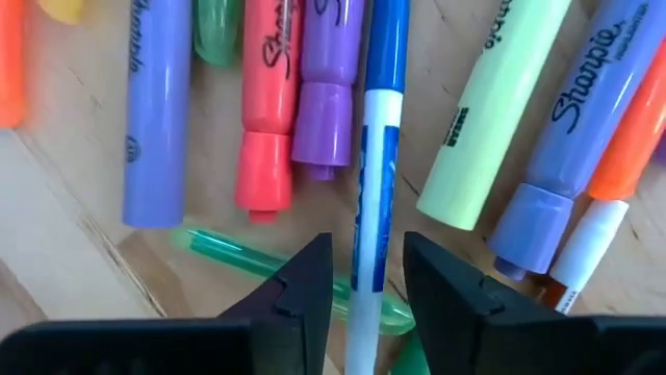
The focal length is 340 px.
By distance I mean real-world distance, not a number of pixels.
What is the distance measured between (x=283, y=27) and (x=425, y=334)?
9.1 cm

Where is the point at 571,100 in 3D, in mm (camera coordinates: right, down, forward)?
(64, -24, 92)

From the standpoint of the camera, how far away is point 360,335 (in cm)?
9.8

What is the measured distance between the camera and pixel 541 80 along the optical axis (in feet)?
0.336

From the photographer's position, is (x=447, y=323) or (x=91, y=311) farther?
(x=91, y=311)

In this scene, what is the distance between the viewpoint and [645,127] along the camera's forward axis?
3.67 inches

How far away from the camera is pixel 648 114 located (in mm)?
93

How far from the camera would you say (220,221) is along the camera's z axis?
0.120 meters

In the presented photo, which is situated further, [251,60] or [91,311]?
[91,311]

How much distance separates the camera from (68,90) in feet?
0.386

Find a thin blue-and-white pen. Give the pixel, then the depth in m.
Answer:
[372, 156], 0.093 m

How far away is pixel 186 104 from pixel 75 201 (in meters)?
0.061

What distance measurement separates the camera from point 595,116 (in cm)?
9.0

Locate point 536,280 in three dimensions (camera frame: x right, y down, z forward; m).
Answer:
(0.066, 0.031, 0.112)

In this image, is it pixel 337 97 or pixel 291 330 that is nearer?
pixel 291 330

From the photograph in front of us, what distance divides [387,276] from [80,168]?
117 mm

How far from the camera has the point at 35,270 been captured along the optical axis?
0.130 metres

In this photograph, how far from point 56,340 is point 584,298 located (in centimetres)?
13.8
